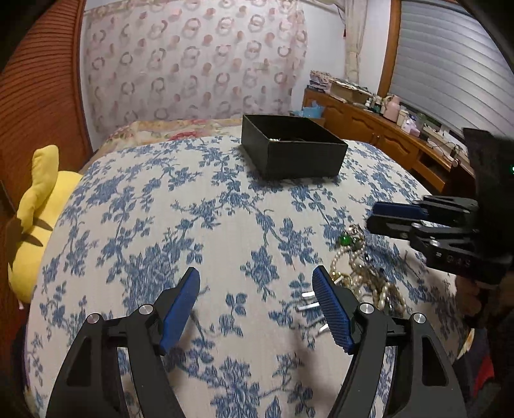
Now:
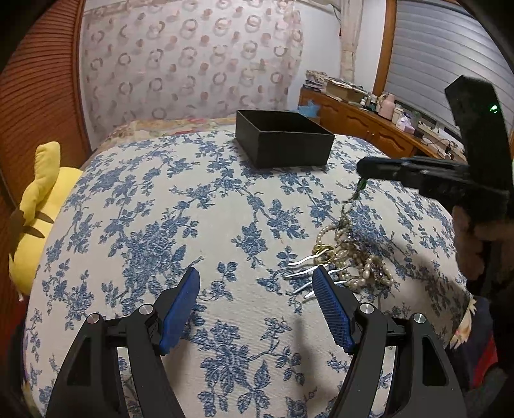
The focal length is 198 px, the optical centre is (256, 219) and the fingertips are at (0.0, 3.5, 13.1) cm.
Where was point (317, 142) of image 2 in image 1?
[330, 152]
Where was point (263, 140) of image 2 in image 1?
[273, 150]
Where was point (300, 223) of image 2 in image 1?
[314, 245]
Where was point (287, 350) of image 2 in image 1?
[298, 386]
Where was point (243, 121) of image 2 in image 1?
[251, 127]
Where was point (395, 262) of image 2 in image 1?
[408, 285]
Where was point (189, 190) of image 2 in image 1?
[192, 206]
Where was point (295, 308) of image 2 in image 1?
[308, 342]
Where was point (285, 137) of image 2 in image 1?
[296, 147]
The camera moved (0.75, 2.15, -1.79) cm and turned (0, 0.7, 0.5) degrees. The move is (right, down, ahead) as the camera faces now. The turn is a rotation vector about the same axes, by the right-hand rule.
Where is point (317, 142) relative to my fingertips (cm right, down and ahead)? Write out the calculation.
In image 1: (330, 152)
Lens distortion: small
With the camera's turn undone = (330, 152) rotated by (0, -0.7, -0.5) degrees = (327, 152)
Disparity in x = 327 - 317 = 10 px
Pixels from centre = 327 - 256 = 71 px
Depth = (focal length · move right - pixels from centre · move ahead) / disparity = (198 · 0.75 - 71 · (-1.79)) / 10 = (148.5 - (-127.09)) / 10 = 275.59 / 10 = 27.6 cm
Right of the camera ≈ 9.2 cm
Down from the camera ≈ -11.5 cm
From the fingertips = (right, down, depth) - fingertips = (9.2, -11.5, 27.6) - (0.0, 3.5, 13.1) = (9.2, -15.0, 14.5) cm
Would the fingertips close on that exact spot? no
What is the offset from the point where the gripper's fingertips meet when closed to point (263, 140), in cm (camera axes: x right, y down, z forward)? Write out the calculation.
In image 1: (273, 150)
Lens distortion: too large to triangulate
Depth ≈ 24.7 cm
Right of the camera ≈ 0.8 cm
Down from the camera ≈ -10.4 cm
From the fingertips = (right, down, depth) - fingertips = (0.8, -10.4, 24.7) - (0.0, 3.5, 13.1) = (0.8, -13.9, 11.6) cm
Would the fingertips close on that exact spot? no
